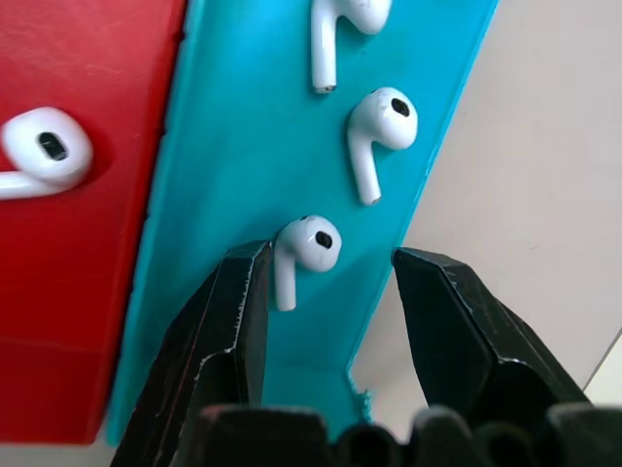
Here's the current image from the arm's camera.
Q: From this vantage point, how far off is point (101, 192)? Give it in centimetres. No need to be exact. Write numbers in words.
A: nine centimetres
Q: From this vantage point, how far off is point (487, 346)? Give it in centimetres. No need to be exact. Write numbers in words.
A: six centimetres
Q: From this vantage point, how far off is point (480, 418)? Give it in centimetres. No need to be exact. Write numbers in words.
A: six centimetres
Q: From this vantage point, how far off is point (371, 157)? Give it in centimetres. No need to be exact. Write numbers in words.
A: ten centimetres
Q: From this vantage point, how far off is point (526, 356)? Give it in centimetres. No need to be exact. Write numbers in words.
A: six centimetres
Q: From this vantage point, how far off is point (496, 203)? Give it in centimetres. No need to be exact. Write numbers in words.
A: twelve centimetres
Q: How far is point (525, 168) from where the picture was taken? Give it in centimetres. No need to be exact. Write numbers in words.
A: twelve centimetres
